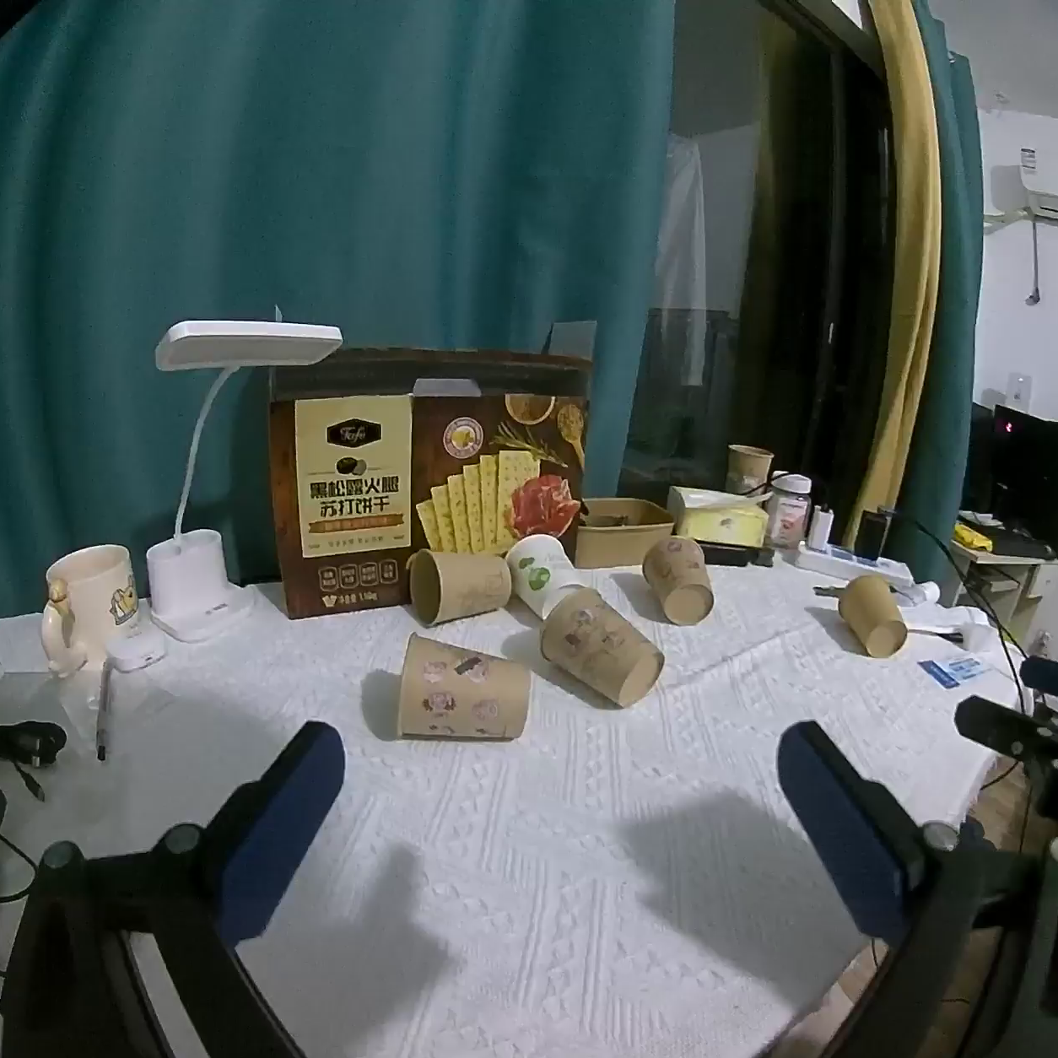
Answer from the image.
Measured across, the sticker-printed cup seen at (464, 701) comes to 8.5 cm.
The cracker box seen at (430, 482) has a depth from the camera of 48.9 cm.
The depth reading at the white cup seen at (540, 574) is 50.6 cm.
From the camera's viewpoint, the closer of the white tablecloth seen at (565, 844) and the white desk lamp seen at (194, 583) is the white tablecloth.
